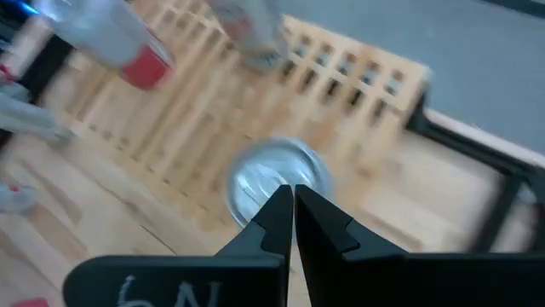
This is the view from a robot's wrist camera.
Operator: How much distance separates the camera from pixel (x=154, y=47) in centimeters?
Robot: about 29.8 centimetres
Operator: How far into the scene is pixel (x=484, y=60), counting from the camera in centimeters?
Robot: about 122.3 centimetres
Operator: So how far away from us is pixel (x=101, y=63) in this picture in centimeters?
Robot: about 27.9 centimetres
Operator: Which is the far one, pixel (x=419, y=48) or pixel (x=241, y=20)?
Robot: pixel (x=419, y=48)
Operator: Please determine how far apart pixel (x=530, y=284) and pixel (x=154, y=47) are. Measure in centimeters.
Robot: about 33.3 centimetres
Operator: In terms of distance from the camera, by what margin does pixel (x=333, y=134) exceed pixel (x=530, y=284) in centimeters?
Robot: about 24.3 centimetres
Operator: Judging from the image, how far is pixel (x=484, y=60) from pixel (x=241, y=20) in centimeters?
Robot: about 142.4 centimetres
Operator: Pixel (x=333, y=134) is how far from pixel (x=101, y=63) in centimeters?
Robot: about 24.6 centimetres
